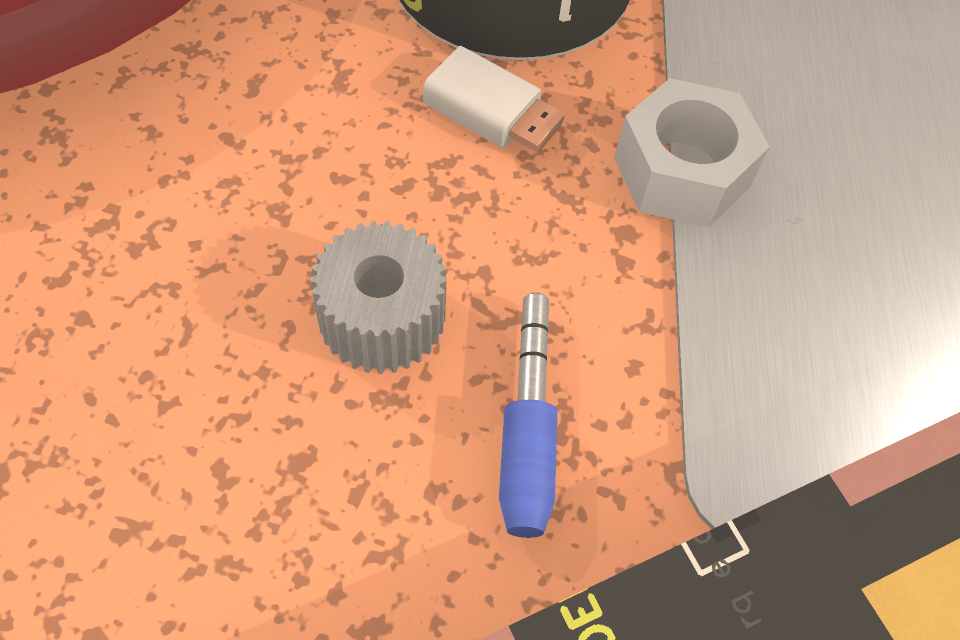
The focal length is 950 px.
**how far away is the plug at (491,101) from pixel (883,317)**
114 millimetres

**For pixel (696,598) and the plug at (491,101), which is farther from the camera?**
The plug at (491,101)

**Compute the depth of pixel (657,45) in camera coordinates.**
281 millimetres

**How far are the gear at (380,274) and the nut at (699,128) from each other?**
96 millimetres

